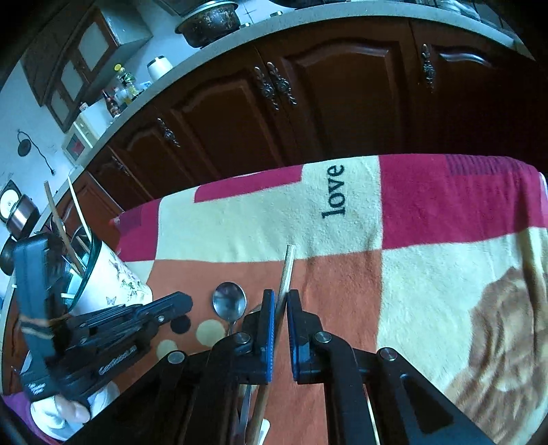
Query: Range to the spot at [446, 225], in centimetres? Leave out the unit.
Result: 15.5
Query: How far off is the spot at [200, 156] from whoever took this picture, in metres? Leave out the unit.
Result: 0.703
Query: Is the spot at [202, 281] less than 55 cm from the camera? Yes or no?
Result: Yes.
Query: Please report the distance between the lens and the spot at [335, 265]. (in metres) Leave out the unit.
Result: 0.198
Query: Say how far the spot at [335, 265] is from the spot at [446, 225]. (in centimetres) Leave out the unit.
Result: 12.2
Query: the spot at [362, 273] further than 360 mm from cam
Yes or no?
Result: No.
